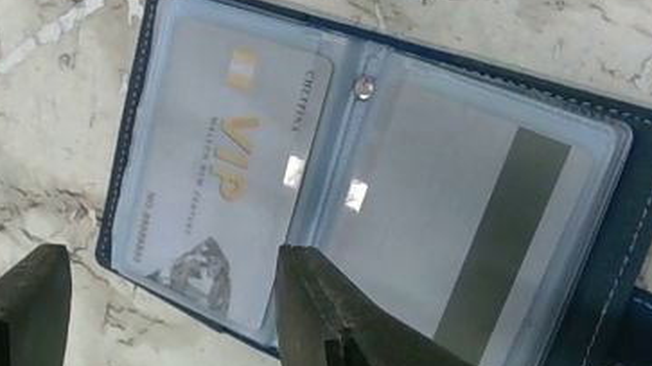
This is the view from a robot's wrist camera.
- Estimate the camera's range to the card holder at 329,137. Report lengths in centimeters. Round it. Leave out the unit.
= 22
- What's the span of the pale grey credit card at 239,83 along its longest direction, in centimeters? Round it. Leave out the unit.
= 9
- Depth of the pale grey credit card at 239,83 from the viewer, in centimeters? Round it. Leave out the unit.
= 23
